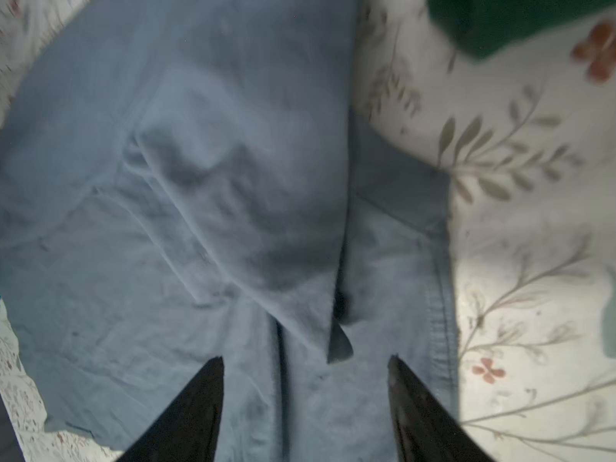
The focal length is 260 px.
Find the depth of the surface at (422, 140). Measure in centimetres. About 11.5 centimeters.
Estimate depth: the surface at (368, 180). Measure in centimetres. About 12.3 centimeters.
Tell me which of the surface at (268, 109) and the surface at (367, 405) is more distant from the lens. The surface at (367, 405).
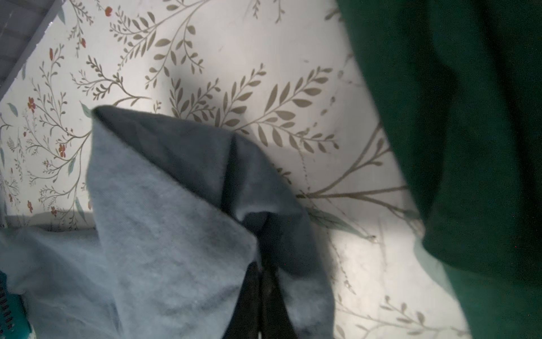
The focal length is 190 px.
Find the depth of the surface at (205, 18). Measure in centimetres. About 11.8 centimeters.
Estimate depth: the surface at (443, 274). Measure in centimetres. About 8.6 centimeters.
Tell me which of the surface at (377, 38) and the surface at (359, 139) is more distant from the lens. The surface at (359, 139).
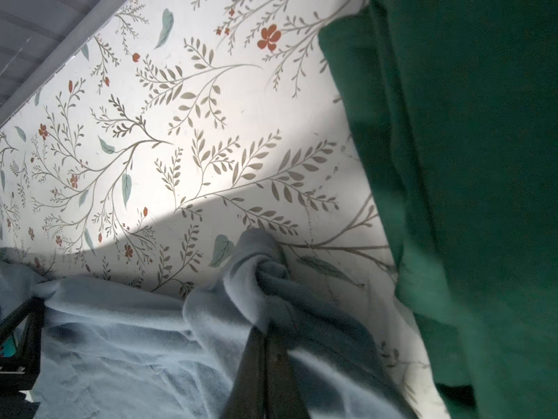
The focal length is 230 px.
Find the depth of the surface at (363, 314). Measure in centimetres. About 14.9 centimeters.
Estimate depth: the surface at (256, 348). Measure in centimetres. About 7.9 centimeters.
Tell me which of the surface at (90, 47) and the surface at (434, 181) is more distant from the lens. The surface at (90, 47).
